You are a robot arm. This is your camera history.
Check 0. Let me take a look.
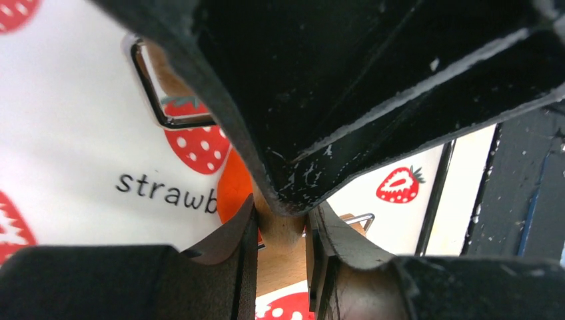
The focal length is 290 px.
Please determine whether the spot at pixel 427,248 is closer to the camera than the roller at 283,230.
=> No.
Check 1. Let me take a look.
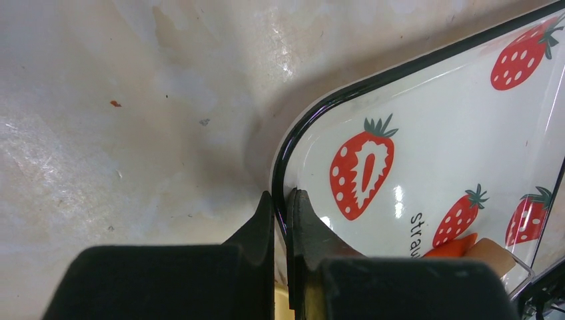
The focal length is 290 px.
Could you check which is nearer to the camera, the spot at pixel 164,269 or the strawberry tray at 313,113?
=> The spot at pixel 164,269.
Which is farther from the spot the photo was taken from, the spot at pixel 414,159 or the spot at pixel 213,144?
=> The spot at pixel 414,159.
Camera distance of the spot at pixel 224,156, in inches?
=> ~5.4 inches.
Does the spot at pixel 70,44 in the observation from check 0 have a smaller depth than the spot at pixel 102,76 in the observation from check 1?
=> No.
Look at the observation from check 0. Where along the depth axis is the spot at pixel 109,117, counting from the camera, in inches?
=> ~7.1 inches.
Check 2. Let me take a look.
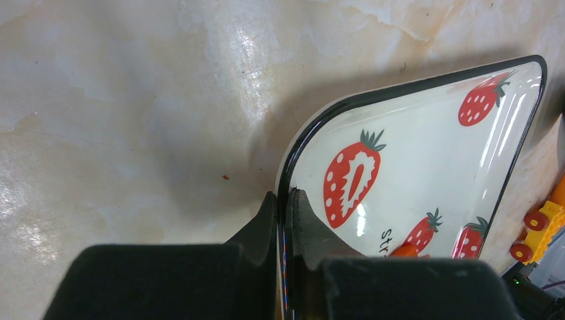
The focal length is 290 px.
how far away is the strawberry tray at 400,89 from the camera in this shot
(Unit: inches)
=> ~6.6 inches.
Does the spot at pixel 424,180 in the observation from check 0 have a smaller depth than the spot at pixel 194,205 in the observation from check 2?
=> No.
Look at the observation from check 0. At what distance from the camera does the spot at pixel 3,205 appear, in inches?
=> ~6.5 inches.
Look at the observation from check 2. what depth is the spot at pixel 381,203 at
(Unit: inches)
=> ~8.4 inches.
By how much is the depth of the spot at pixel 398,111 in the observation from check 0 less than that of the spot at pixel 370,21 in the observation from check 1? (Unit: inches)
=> 2.9 inches.
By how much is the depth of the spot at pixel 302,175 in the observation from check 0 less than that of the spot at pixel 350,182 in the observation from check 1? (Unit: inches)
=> 3.9 inches.
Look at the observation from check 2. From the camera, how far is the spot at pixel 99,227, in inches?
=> ~4.6 inches.
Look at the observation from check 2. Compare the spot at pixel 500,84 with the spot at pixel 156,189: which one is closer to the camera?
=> The spot at pixel 156,189.
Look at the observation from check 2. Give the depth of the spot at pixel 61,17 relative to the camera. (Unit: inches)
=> ~3.4 inches.
